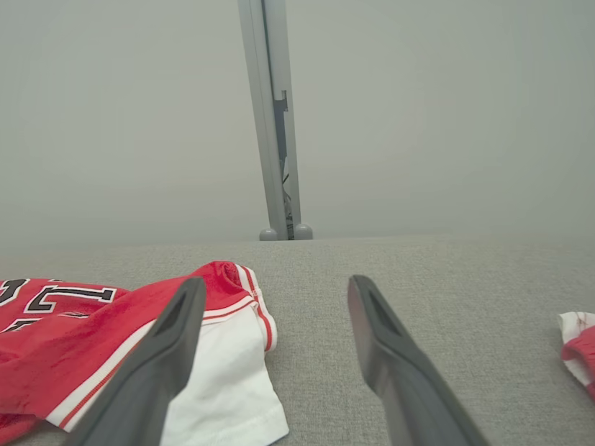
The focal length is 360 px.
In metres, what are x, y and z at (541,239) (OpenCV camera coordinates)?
(0.273, 0.020, 0.415)

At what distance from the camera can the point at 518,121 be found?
0.644 meters

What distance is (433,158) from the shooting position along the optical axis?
68.3cm

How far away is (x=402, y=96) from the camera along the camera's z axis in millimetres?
639

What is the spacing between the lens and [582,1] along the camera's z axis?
562mm

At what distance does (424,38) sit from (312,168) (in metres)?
0.274

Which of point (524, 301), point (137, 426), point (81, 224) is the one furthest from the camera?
point (81, 224)

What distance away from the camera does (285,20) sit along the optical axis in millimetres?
600

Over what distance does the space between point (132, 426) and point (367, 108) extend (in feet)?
2.155

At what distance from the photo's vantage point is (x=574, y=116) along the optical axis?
0.633 metres

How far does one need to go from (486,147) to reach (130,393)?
0.725m

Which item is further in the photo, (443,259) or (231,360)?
(443,259)

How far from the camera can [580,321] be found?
25.5 centimetres

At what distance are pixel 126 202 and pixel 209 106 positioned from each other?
28.0cm

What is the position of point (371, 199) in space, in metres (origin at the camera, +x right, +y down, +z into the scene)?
(0.145, -0.045, 0.728)

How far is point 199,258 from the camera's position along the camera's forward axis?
418 millimetres

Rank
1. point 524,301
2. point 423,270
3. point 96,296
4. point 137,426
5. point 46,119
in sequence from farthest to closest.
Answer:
1. point 46,119
2. point 423,270
3. point 524,301
4. point 96,296
5. point 137,426

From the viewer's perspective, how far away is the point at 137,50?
619mm

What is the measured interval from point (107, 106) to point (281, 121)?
1.075ft

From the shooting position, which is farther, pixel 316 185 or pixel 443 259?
pixel 316 185

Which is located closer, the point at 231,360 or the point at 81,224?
the point at 231,360

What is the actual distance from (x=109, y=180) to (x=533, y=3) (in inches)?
31.34

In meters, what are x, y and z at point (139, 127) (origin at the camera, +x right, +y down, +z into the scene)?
(-0.303, -0.181, 0.677)
